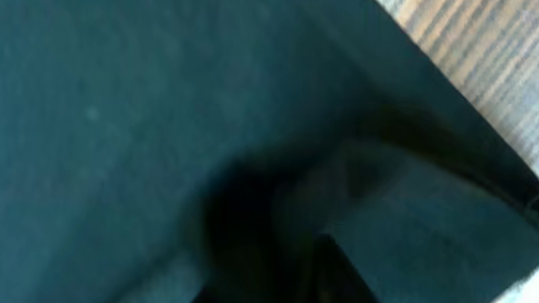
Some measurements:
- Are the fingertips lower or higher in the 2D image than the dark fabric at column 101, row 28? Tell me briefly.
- In the 2D image, the fingertips appear lower than the dark fabric at column 101, row 28.
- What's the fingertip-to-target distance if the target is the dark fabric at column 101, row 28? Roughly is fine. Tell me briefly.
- Close to 111 mm.
